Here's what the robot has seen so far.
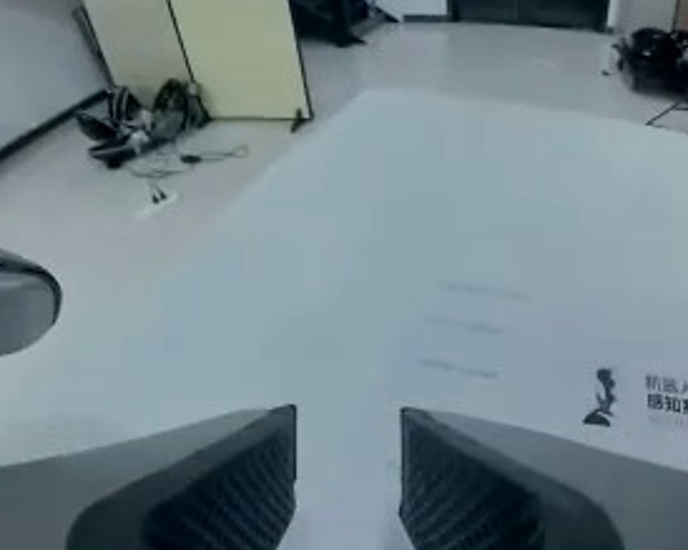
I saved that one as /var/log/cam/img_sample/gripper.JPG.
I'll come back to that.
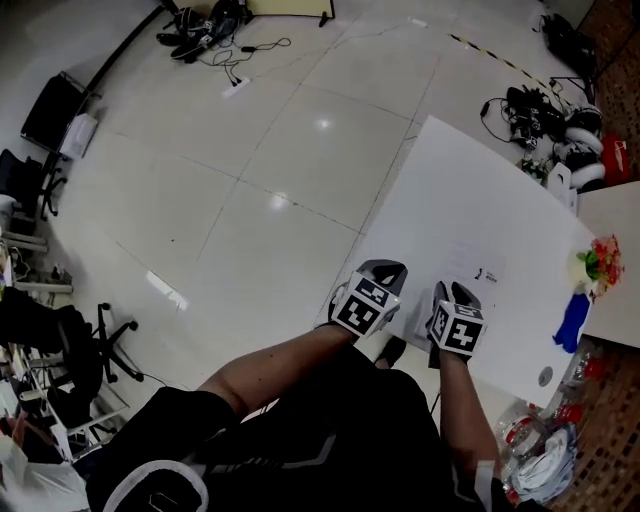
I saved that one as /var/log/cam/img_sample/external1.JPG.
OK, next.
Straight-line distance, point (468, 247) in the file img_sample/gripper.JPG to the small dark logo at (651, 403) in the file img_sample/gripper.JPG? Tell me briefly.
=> They're about 0.145 metres apart.
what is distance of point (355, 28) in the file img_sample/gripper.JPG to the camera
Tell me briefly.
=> It's roughly 3.840 metres from the lens.
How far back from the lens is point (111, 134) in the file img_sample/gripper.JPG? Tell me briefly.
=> I'd say 2.346 metres.
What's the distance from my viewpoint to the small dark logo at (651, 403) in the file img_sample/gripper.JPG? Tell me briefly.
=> About 0.156 metres.
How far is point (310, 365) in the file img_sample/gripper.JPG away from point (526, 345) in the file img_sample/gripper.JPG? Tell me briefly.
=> Approximately 0.117 metres.
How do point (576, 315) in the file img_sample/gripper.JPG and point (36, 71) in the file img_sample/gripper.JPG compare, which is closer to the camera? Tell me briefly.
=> That would be point (576, 315) in the file img_sample/gripper.JPG.
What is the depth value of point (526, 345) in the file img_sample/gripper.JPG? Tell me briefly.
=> Maybe 0.193 metres.
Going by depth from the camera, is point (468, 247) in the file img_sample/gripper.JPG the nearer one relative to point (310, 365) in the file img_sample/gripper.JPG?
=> no
